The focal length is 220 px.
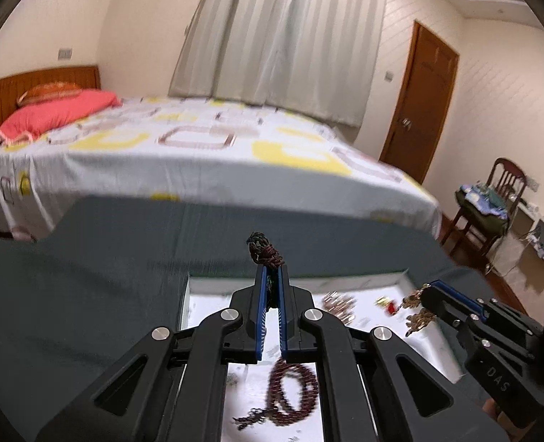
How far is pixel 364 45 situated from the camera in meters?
1.330

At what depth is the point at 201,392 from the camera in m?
0.042

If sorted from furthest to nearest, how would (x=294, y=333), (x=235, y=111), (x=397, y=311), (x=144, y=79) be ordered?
(x=144, y=79)
(x=235, y=111)
(x=397, y=311)
(x=294, y=333)

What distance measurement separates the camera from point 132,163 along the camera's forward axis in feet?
1.391

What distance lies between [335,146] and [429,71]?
1.957m

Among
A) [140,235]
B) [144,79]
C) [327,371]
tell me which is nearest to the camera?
[327,371]

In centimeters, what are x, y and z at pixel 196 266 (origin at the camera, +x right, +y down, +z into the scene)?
(-11.1, 6.7, 30.9)

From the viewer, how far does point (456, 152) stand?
176.9cm

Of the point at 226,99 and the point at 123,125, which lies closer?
the point at 123,125

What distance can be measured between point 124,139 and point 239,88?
1285mm

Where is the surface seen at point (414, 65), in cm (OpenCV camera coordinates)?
(141.4, -152.8, 143.6)

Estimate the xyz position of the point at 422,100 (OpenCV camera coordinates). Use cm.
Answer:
(155.4, -123.6, 164.3)

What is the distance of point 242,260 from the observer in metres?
0.339

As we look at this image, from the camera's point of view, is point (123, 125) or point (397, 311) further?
point (123, 125)

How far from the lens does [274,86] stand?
1535mm

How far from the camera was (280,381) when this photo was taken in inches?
6.66

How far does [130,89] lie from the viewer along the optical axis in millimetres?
1384

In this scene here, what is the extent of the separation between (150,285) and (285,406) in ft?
0.675

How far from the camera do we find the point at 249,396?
0.160 m

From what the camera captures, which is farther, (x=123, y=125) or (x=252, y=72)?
(x=252, y=72)

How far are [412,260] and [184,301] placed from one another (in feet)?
1.471

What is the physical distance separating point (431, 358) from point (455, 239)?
2.052 metres

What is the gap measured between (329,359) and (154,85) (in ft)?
6.787
